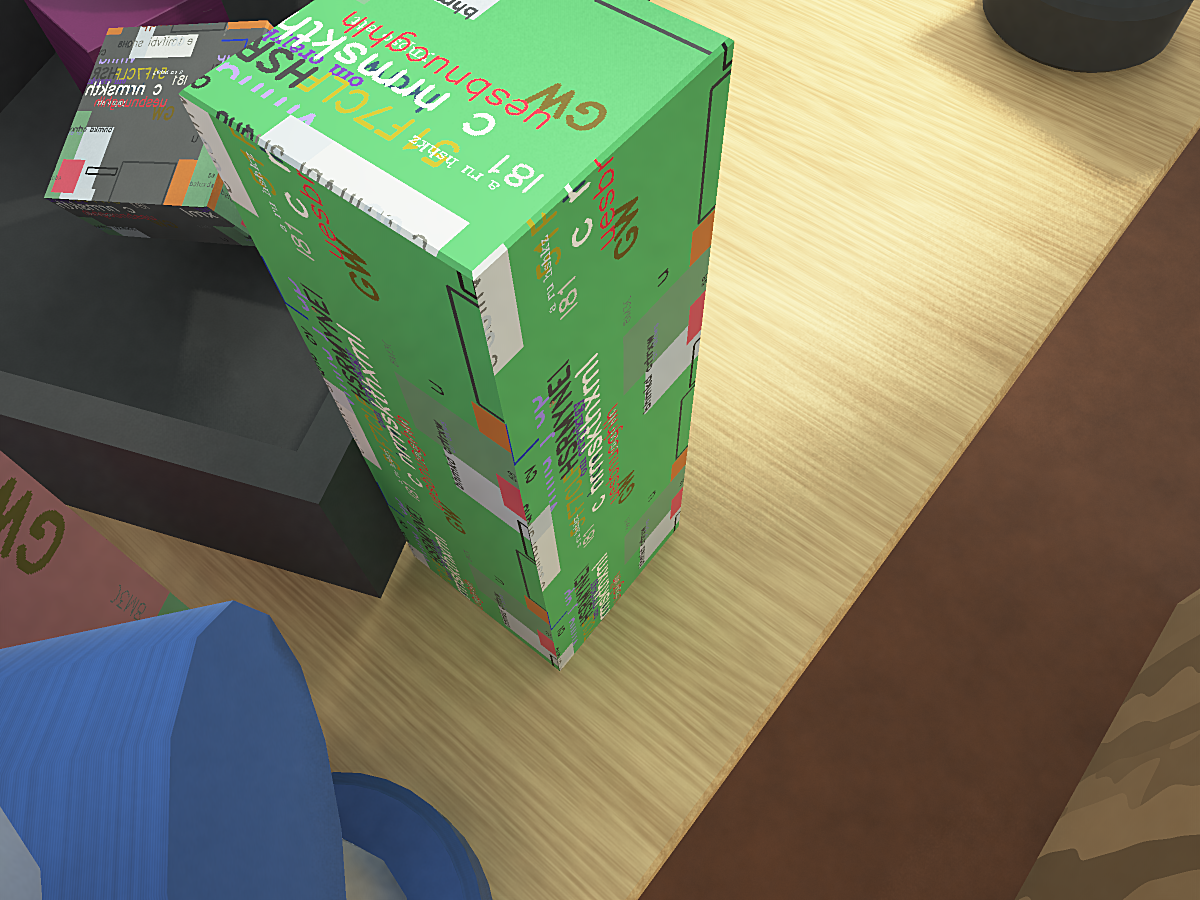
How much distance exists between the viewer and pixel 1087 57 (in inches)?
17.31

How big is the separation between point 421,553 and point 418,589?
0.052ft

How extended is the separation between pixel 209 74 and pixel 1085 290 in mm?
1213

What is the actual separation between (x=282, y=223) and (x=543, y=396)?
58mm

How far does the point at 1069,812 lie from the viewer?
829 millimetres

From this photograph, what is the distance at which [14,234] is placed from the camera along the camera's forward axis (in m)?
0.411

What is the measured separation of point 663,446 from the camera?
0.261 m

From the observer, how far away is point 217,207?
1.042ft

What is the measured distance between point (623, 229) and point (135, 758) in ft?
0.371

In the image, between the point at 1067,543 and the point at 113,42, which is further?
the point at 1067,543

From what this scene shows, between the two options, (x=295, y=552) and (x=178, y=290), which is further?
(x=178, y=290)

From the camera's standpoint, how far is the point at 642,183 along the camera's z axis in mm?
161

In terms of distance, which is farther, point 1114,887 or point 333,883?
point 1114,887

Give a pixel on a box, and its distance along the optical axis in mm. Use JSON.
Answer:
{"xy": [493, 269], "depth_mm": 137}

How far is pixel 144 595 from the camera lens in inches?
8.56

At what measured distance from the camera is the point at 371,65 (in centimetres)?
15.7

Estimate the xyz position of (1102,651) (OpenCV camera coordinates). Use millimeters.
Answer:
(509, 204, 921)

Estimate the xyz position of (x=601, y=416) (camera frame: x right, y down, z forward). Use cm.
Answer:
(0.0, -0.8, 20.7)
